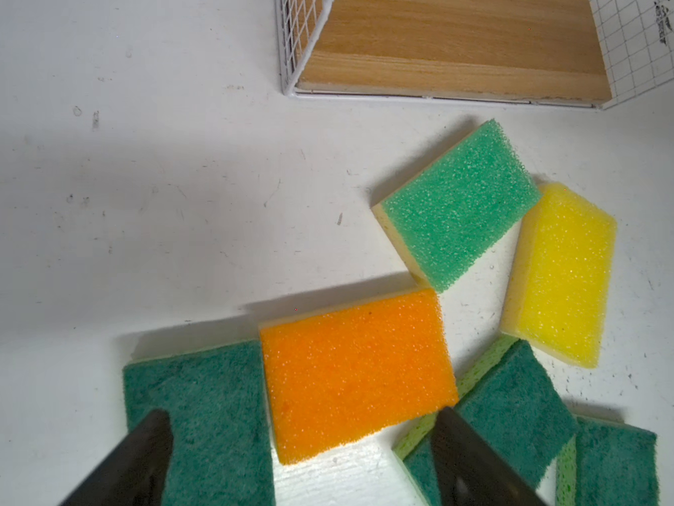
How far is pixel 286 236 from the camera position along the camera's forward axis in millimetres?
216

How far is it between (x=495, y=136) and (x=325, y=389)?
207mm

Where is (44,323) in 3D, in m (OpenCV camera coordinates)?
(-0.153, 0.035, 0.163)

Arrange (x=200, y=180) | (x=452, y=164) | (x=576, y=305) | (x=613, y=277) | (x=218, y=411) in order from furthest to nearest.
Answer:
1. (x=613, y=277)
2. (x=576, y=305)
3. (x=452, y=164)
4. (x=200, y=180)
5. (x=218, y=411)

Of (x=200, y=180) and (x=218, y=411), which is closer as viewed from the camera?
(x=218, y=411)

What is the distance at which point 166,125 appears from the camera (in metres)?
0.194

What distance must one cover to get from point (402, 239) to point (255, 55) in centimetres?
15.3

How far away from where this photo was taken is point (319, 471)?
0.213 m

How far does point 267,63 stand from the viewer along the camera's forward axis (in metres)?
0.221

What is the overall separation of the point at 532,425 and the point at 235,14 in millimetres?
324

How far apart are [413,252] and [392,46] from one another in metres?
0.139

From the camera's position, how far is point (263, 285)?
0.683 ft

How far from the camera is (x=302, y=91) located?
0.228 meters

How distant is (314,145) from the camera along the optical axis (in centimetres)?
22.9

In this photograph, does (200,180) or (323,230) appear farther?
(323,230)

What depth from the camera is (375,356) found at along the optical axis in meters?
0.211

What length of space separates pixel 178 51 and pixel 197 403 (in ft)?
0.643

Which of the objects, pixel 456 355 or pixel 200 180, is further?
pixel 456 355

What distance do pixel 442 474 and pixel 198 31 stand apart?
0.816 feet

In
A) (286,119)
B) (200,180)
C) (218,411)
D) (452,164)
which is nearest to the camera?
(218,411)

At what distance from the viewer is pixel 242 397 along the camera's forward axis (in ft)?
0.588

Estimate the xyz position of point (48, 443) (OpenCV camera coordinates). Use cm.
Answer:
(-14.5, 8.9, 16.1)

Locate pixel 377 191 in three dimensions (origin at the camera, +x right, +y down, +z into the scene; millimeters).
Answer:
(28, -42, 244)
